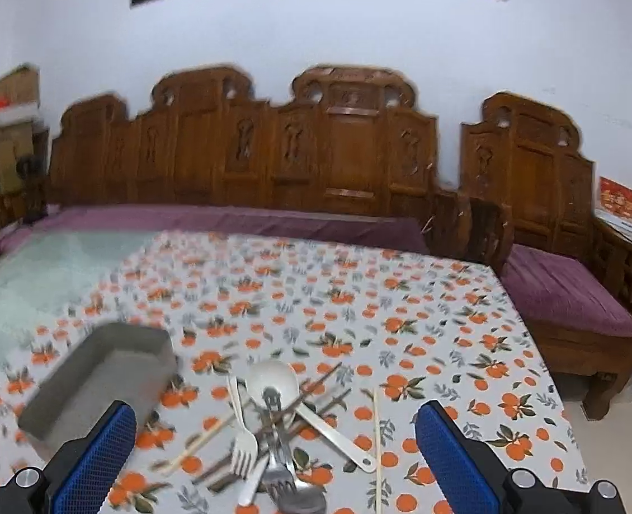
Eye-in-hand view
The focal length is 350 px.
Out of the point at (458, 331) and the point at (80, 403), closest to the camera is the point at (80, 403).
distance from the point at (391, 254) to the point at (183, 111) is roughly 1249 mm
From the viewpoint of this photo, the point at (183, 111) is 1463 mm away.
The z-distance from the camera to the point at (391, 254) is 795 mm.
